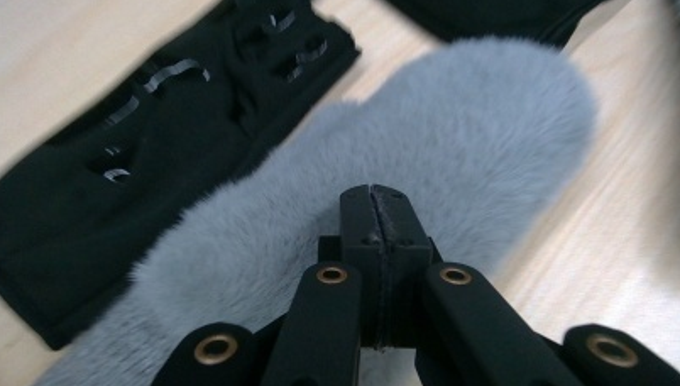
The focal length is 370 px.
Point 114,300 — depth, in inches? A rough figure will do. around 6in
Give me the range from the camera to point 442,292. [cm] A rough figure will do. around 7cm
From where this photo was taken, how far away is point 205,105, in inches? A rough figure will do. around 7in
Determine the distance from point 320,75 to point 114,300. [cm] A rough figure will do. around 13cm
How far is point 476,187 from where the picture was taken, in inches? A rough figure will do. around 5in
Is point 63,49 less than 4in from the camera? no
